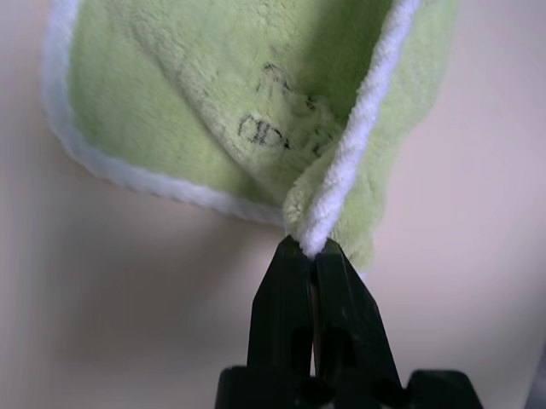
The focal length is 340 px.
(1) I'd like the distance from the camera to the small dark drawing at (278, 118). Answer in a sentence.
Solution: In camera coordinates, the small dark drawing at (278, 118) has a depth of 15.3 centimeters.
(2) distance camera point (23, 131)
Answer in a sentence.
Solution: Along the camera's viewing axis, point (23, 131) is 13.9 centimeters out.
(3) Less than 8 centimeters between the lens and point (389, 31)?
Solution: No.
